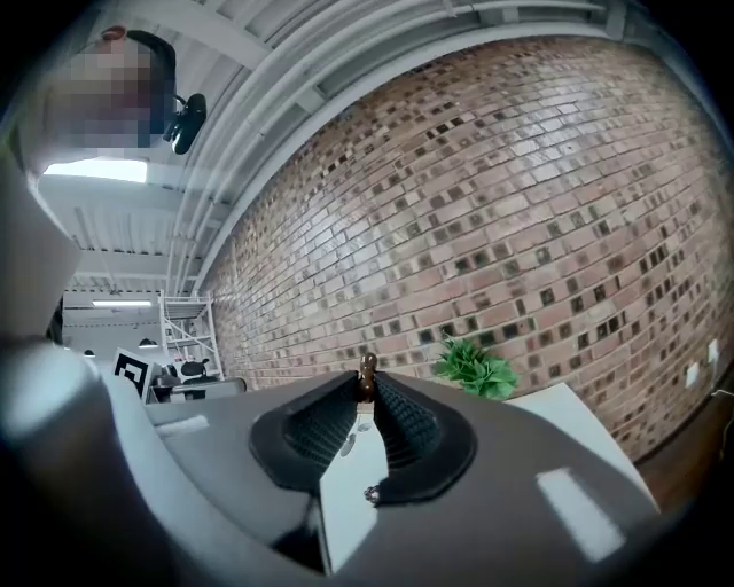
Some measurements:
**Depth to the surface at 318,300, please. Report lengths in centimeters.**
80.1 centimeters

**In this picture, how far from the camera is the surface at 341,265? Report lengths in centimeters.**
73.8 centimeters

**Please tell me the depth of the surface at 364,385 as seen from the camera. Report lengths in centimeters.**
10.1 centimeters

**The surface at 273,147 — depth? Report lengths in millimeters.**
1099 millimeters

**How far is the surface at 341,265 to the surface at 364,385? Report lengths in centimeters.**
66.8 centimeters

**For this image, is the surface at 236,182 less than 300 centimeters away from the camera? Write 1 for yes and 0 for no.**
1

